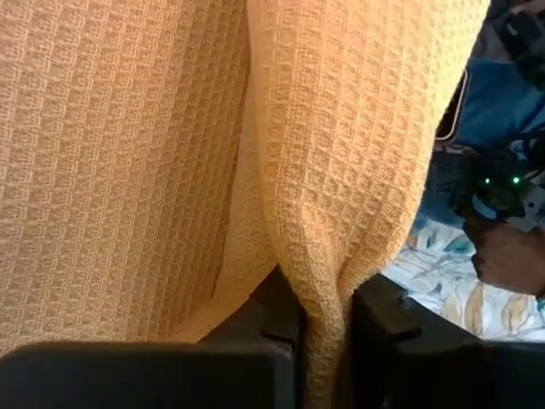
<question>Depth reading at point (377, 16)?</question>
<answer>Around 3.5 inches</answer>
<question>Estimate the distance between the camera and point (375, 167).</question>
<answer>Around 3.6 inches</answer>
<question>Checking: how far is point (387, 135) from my camera right now?</question>
<answer>Around 3.6 inches</answer>
<question>Along the viewing direction, how far away is point (348, 158)?</question>
<answer>Around 3.5 inches</answer>
<question>How far does point (281, 283) sit from point (348, 158)?</question>
<answer>Around 1.3 inches</answer>
<question>Give me the depth of point (413, 63).</question>
<answer>Around 3.6 inches</answer>
